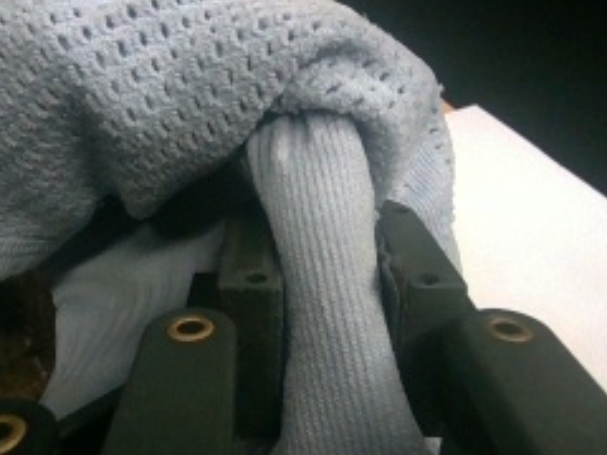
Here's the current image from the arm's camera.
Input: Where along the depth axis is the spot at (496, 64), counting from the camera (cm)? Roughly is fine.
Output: 118
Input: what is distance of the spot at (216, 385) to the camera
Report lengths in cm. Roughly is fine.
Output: 6
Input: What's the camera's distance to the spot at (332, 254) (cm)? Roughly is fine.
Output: 8
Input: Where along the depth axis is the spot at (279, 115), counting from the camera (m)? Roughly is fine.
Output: 0.09
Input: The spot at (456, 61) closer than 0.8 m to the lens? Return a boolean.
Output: False
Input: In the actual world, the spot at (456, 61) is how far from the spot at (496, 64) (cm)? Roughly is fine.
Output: 12
